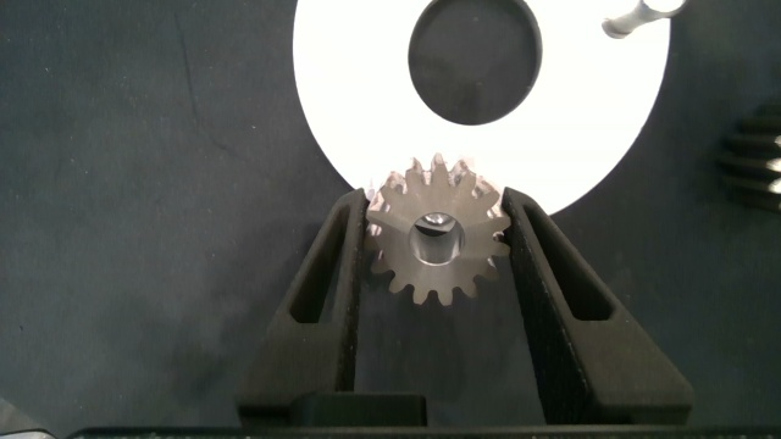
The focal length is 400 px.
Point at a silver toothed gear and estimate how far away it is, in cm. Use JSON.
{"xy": [410, 224], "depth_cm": 11.0}
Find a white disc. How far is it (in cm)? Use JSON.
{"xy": [549, 150], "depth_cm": 15.3}
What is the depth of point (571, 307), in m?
0.09
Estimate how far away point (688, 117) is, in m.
0.15
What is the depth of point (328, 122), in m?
0.15
